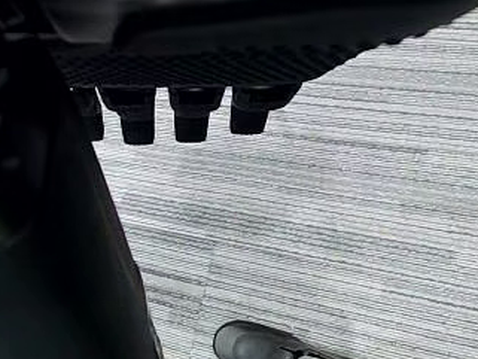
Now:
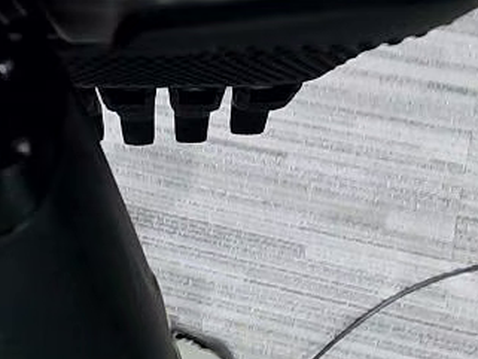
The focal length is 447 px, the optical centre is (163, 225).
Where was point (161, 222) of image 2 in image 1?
[284, 231]
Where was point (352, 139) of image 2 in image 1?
out of view
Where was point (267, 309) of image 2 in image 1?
[412, 322]
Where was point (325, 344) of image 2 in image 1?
out of view
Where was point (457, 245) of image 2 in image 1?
out of view
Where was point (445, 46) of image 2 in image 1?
out of view
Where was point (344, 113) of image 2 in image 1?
out of view
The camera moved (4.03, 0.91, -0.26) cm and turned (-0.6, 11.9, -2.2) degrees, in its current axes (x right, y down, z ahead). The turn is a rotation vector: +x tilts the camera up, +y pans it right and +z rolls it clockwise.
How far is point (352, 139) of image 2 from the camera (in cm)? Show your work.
Match in image 1: out of view, so can't triangulate
Estimated depth: about 63.2 cm
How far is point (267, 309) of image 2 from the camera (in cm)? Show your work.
Match in image 1: (412, 322)
Lens distortion: small
Without the rotation = (412, 322) rotated by (0.6, -11.9, 2.2) degrees = (298, 316)
Disparity in x = 298 - 267 = 31 px
Pixels from centre = 298 - 163 = 135 px
Depth = (focal length * move right - pixels from centre * move ahead) / disparity = (447 * 4.03 - 135 * (-0.26)) / 31 = (1801.41 - (-35.1)) / 31 = 1836.51 / 31 = 59.2 cm
